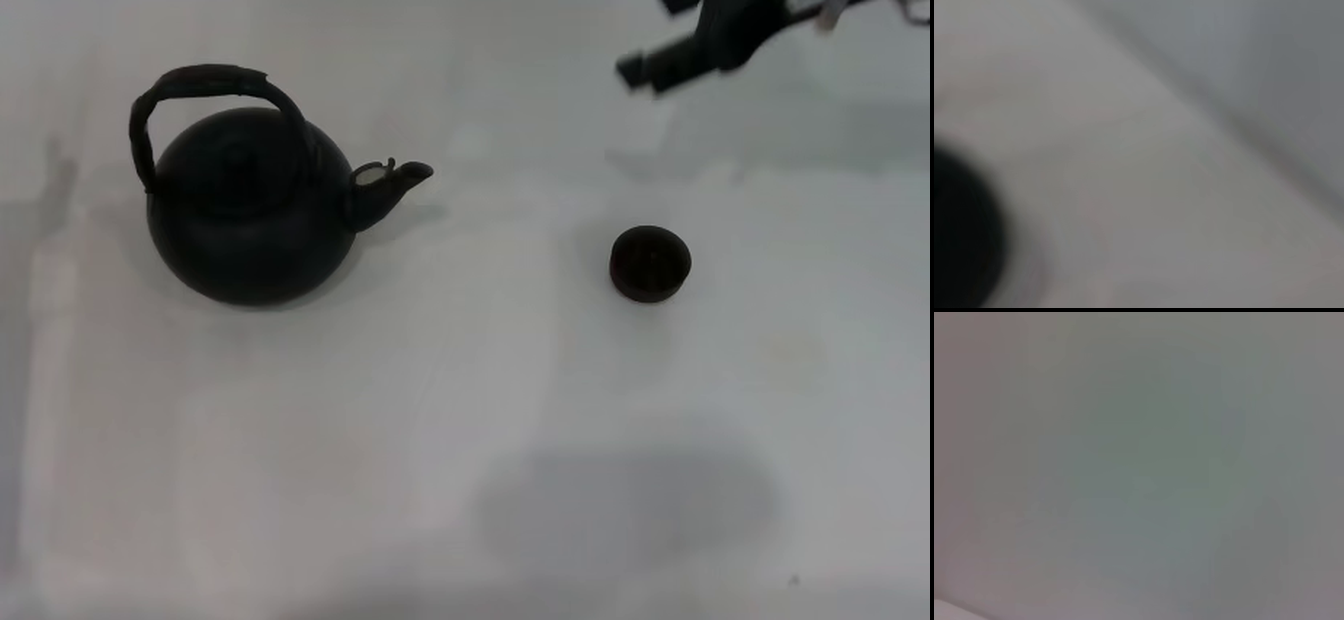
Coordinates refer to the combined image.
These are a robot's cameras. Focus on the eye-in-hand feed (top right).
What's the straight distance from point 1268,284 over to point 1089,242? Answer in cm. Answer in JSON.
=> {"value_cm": 10.0}
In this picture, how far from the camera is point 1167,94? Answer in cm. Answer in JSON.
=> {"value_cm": 48.1}
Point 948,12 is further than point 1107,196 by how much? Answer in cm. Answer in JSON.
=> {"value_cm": 13.9}
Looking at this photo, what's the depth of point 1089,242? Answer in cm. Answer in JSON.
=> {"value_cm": 38.4}
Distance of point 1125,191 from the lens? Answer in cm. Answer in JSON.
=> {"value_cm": 41.3}
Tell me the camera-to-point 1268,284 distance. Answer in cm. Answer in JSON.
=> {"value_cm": 36.7}
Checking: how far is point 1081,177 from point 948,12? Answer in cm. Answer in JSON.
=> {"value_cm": 21.5}
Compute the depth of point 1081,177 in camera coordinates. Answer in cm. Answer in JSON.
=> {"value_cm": 42.1}
